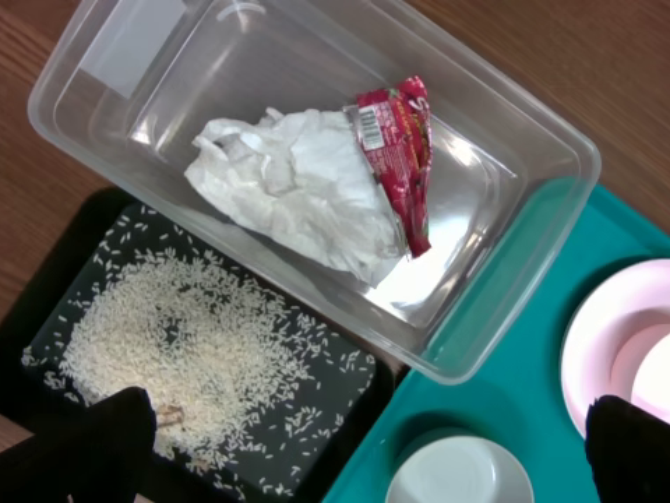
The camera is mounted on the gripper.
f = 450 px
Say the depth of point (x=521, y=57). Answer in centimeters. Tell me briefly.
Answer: Its depth is about 38.1 centimeters.
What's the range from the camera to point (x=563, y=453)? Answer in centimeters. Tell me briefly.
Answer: Roughly 39.1 centimeters.
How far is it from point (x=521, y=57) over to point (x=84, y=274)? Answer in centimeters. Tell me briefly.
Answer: ~40.8 centimeters
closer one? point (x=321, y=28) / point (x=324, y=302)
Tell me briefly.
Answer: That would be point (x=324, y=302).
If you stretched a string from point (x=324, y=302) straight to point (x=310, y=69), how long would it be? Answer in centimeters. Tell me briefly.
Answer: roughly 19.9 centimeters
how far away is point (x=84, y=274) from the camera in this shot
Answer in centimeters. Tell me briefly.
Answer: It's 38.0 centimeters away.
